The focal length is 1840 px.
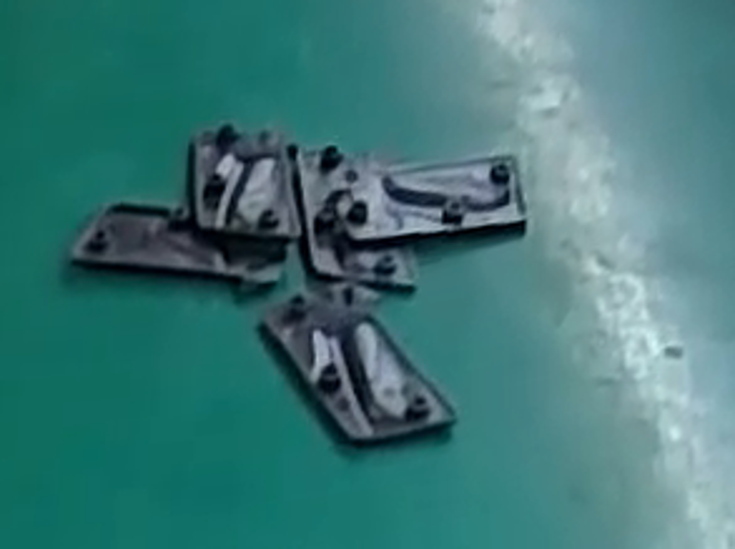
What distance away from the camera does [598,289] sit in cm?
29.8

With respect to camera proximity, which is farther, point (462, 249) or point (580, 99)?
point (580, 99)

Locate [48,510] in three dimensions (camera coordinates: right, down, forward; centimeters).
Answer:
(-4.5, 3.4, 26.0)

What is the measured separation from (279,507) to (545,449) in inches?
1.57

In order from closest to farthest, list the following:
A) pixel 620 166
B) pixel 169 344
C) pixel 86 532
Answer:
pixel 86 532, pixel 169 344, pixel 620 166

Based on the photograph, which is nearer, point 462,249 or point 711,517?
point 711,517

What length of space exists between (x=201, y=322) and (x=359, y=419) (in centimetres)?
3.3

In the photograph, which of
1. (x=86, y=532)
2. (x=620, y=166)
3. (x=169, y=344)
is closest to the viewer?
(x=86, y=532)

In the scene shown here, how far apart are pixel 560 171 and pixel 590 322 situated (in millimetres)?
39

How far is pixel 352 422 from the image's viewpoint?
272mm

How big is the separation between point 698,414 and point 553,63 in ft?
0.299

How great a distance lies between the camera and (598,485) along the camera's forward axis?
26.6 centimetres

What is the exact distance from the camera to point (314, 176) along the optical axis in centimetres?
30.9

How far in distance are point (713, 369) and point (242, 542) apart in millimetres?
79

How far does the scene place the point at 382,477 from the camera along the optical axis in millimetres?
266

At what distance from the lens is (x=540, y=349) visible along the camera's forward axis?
286 mm

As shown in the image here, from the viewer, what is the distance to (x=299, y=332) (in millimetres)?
284

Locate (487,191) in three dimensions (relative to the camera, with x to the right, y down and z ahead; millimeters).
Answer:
(20, -14, 310)

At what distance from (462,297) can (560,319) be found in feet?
0.051

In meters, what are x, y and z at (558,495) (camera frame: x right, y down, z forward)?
(0.027, 0.031, 0.264)

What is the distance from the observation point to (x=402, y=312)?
0.290m

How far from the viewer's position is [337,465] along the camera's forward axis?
0.878 feet

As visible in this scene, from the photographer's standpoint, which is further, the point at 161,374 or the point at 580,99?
the point at 580,99
